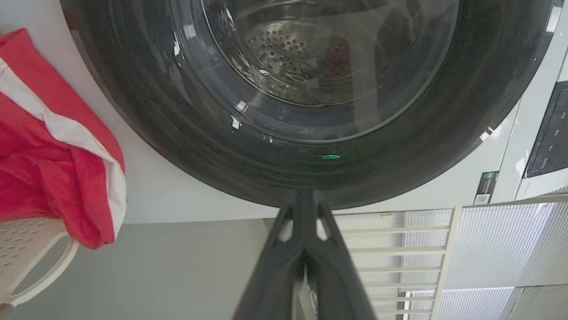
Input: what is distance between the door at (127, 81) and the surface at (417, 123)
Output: approx 34.6 cm
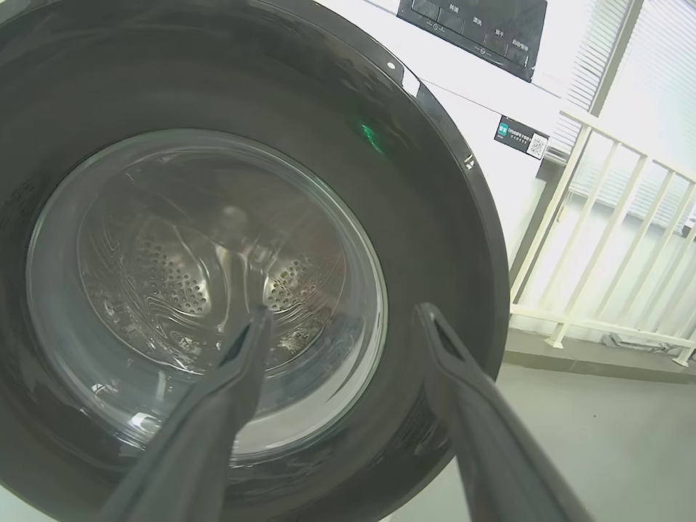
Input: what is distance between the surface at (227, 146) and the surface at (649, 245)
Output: approx 217.5 cm
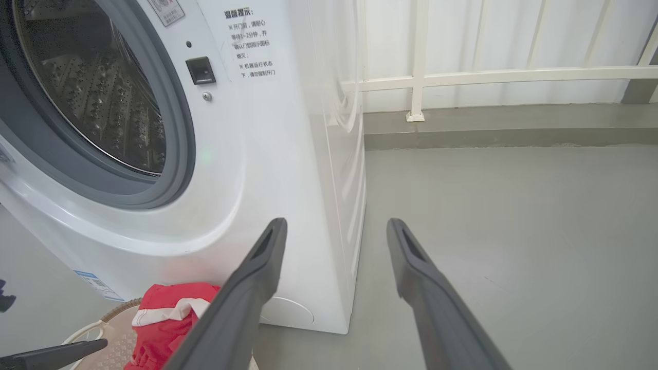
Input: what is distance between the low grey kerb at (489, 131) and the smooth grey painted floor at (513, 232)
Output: approx 49.1 cm
